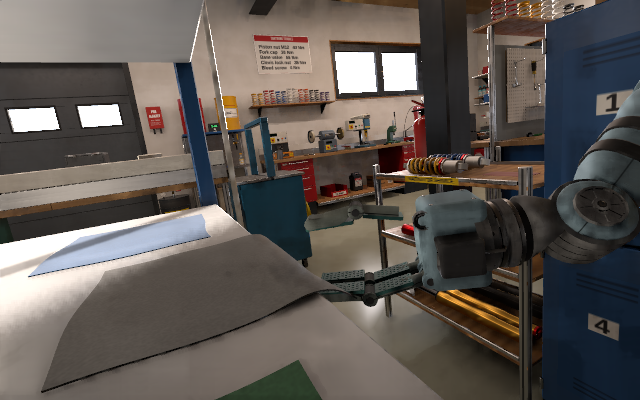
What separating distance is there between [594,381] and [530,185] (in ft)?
1.95

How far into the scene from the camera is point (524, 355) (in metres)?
1.07

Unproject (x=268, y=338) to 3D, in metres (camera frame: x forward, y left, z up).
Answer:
(0.179, 0.030, -0.081)

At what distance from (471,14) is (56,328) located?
27.187 ft

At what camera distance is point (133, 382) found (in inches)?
6.16

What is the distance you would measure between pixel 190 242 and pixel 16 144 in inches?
196.90

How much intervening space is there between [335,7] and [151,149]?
3755 millimetres

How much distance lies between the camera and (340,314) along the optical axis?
195 mm

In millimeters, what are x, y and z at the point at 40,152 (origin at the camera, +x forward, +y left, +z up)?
(3919, 3563, 605)

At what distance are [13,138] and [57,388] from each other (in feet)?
17.12

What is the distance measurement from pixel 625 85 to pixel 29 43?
1187 mm

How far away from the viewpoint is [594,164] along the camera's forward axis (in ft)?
0.91

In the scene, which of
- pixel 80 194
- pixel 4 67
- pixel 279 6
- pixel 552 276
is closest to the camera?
pixel 552 276

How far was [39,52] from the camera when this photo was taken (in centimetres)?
50.7

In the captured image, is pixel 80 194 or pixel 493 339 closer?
pixel 493 339

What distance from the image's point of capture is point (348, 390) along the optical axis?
13.5 centimetres

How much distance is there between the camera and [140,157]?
2.23 metres

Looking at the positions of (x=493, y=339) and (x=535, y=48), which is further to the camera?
(x=535, y=48)

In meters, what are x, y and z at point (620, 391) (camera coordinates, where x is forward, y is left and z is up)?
(0.844, -0.825, -0.526)

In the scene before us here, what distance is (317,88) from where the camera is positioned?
520.4 centimetres

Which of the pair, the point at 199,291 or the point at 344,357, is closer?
the point at 344,357

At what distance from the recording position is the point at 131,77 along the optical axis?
4034 mm

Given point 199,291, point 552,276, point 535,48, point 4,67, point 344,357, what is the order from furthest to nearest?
point 4,67 > point 535,48 > point 552,276 > point 199,291 > point 344,357
